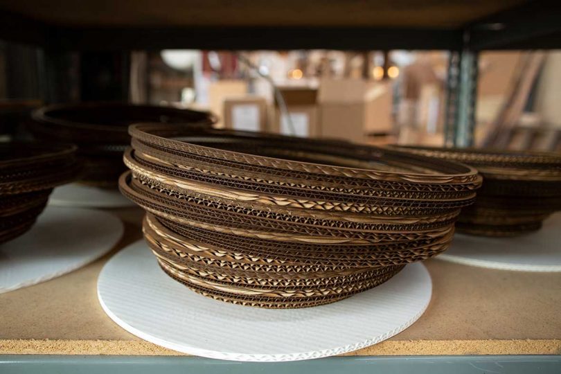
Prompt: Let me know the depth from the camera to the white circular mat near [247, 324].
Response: Its depth is about 662 millimeters.

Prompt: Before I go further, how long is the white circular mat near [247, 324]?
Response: Maybe 287 millimeters.

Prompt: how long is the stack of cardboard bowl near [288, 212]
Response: Approximately 293 millimeters.

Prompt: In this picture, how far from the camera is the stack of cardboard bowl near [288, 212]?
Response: Around 612 millimeters.

